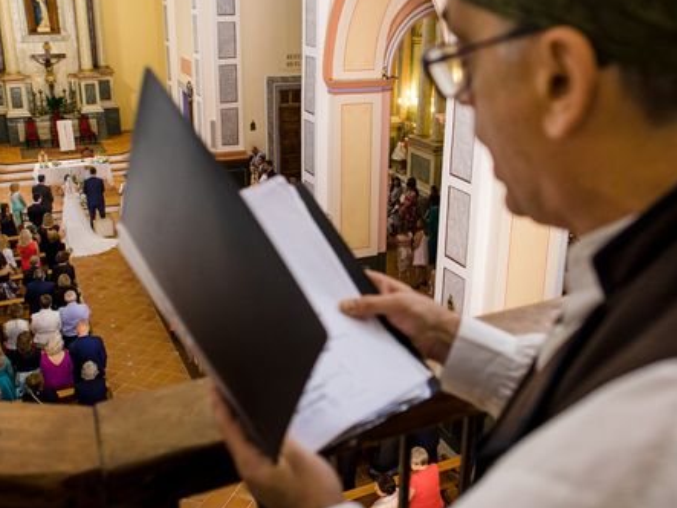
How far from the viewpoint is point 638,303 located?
73cm

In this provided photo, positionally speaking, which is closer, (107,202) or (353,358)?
(353,358)

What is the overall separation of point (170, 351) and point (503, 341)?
25.3 ft

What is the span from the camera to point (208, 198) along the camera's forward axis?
0.81m

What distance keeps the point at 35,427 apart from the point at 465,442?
742 millimetres

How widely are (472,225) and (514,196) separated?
557 cm

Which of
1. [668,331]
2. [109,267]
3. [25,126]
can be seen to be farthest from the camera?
[25,126]

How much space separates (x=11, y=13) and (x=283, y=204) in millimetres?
17499

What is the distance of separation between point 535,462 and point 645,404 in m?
0.10

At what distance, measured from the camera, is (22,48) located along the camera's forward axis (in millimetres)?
16538

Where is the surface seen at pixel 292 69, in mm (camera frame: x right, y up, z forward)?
(-868, 3487, 13554)

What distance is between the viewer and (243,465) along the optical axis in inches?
38.6

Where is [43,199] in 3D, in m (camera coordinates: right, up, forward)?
(-4.35, 0.80, 10.66)

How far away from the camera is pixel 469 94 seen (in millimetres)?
959

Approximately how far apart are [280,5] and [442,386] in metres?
12.7

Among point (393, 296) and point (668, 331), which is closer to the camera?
point (668, 331)

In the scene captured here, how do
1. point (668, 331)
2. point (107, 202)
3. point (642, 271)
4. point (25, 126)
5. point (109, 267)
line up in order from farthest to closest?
point (25, 126), point (107, 202), point (109, 267), point (642, 271), point (668, 331)

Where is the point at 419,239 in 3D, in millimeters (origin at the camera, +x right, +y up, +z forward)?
(1088, 199, 9729)

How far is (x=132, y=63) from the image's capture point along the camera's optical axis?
58.7 ft

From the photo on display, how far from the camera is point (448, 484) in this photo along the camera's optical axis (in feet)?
17.8

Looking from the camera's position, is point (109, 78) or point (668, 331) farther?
point (109, 78)

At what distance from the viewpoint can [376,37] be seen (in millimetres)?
8884

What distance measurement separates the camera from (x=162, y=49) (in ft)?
59.3
